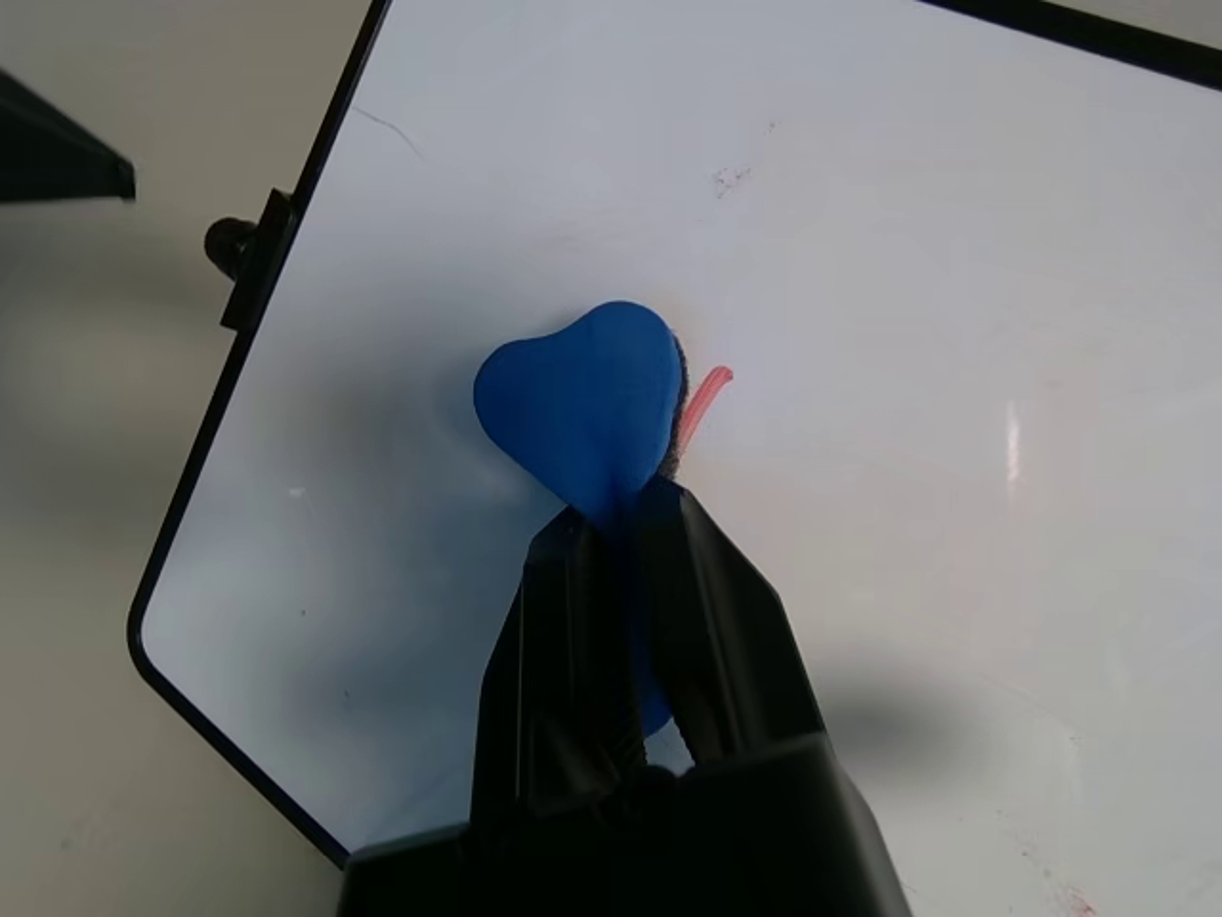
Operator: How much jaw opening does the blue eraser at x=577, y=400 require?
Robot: Best guess: 1.2in.
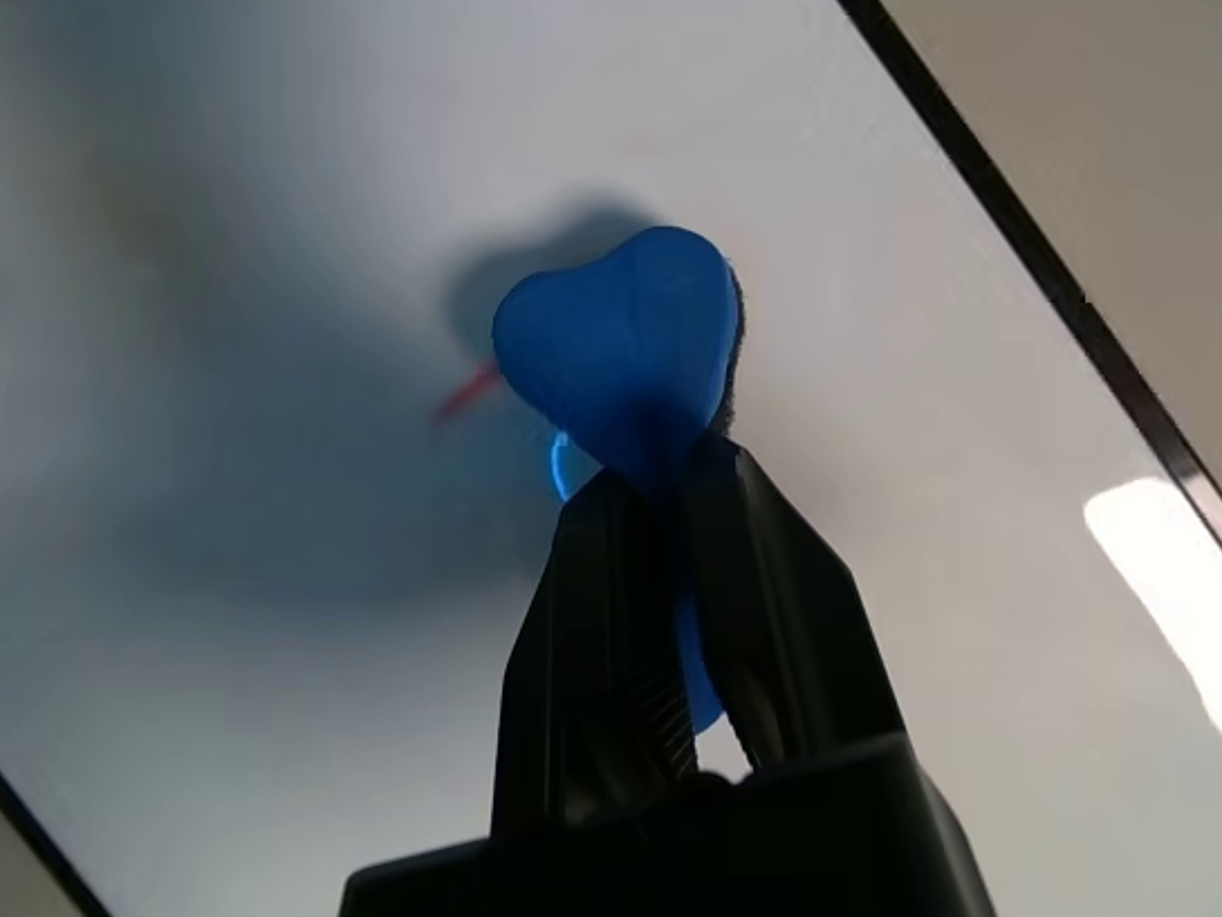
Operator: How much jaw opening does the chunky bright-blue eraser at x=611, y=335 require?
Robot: Best guess: 1.3in.
